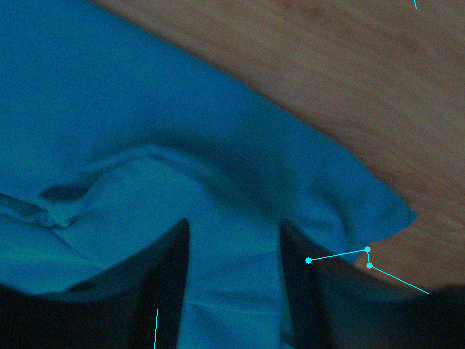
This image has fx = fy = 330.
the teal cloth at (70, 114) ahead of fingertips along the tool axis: 0.074 meters
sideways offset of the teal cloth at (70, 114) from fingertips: left by 0.101 meters
